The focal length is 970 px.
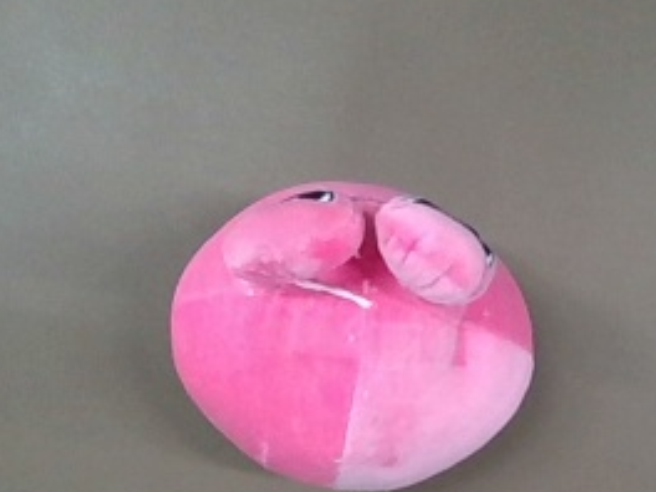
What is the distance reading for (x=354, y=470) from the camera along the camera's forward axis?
467 mm

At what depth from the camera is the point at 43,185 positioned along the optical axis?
23.50 inches

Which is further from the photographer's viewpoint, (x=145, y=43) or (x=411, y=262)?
(x=145, y=43)

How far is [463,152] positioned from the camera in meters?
0.576

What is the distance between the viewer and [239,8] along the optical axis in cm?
59.0

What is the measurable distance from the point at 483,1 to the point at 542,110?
0.072m

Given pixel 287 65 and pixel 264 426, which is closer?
pixel 264 426

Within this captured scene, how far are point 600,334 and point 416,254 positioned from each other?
0.669 ft

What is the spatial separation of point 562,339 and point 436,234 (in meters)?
0.190

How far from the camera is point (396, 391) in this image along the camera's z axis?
0.448 metres

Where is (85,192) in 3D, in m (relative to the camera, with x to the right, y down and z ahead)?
(-0.142, -0.030, 0.595)

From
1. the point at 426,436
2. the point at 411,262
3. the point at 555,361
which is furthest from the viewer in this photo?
the point at 555,361

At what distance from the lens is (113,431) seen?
590mm

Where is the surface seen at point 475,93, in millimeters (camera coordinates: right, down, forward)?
(88, -89, 577)

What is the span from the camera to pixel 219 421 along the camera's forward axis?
49.2 cm

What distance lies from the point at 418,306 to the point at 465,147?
164 millimetres

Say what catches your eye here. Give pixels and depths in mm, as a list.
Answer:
- toy [354, 336]: 444 mm

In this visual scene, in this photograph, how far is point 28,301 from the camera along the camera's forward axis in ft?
1.955
